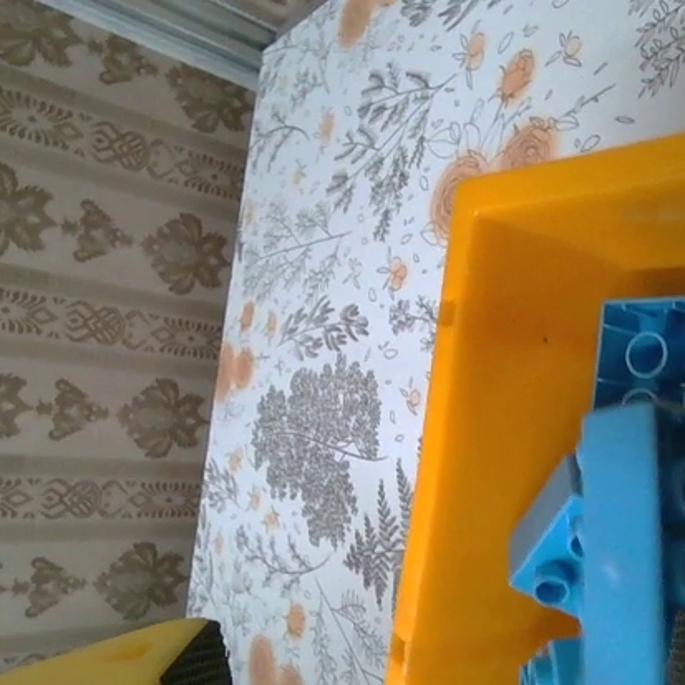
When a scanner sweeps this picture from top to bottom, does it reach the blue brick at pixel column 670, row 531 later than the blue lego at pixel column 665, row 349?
Yes
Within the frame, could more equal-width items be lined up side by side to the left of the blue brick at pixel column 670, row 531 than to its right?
Yes
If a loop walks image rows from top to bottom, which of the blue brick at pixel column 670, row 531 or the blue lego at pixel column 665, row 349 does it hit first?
The blue lego
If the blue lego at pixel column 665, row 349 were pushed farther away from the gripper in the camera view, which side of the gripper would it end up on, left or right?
Right
